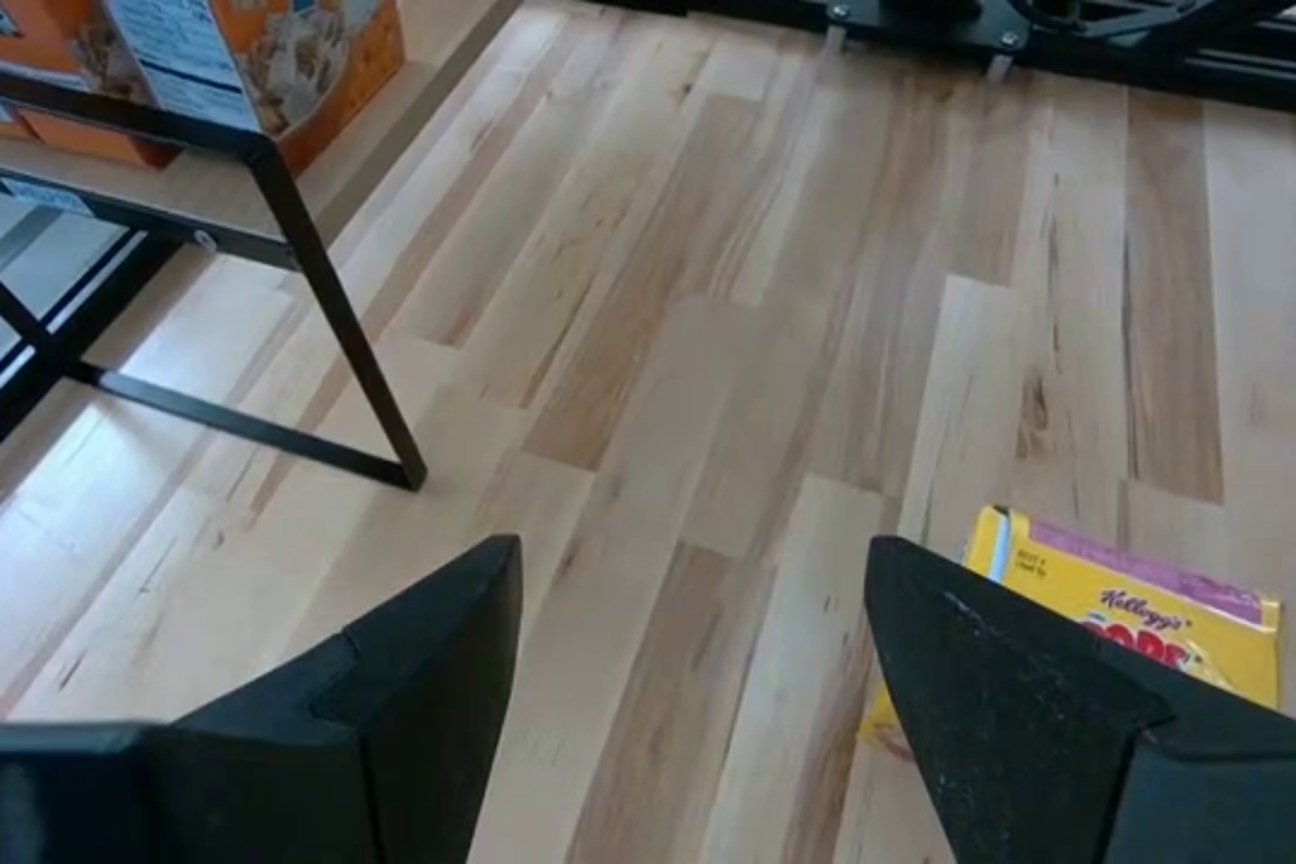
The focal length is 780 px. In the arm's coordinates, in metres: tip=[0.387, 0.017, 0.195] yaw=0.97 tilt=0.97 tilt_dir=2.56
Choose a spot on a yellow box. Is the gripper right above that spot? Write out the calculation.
Yellow box: at (1201, 625)
Going straight down, the gripper lands at: (681, 826)
Error right in the image ≈ 0.122 m
Error up in the image ≈ 0.022 m
Image right, in the arm's axes = (cos(yaw), sin(yaw)) = (cos(0.97), sin(0.97)) = (0.565, 0.825)
Image up, in the arm's axes = (-sin(yaw), cos(yaw)) = (-0.825, 0.565)
Move = error right × image right + error up × image up = 0.122 × (0.565, 0.825) + 0.022 × (-0.825, 0.565) = (0.051, 0.113) m
New position = tip + move = (0.387, 0.017) + (0.051, 0.113) = (0.438, 0.130) m
Length of the move = √(0.051² + 0.113²) = 0.124 m
Lined up (within 0.02 m)? 0.124 ≥ 0.02, so no
